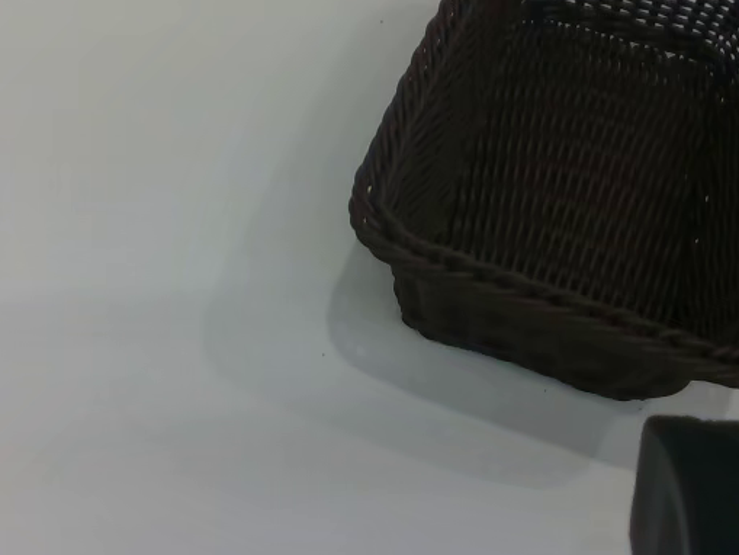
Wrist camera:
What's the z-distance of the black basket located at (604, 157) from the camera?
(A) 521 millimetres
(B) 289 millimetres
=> A
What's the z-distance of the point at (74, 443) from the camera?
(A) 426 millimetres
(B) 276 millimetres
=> A
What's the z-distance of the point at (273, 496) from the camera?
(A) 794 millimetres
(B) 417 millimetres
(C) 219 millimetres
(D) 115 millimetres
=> B
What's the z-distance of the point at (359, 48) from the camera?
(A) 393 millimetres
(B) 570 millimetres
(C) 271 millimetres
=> B
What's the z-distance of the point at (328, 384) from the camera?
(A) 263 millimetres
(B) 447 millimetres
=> B
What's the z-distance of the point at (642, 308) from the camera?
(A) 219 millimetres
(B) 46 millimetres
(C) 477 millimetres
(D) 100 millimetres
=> C
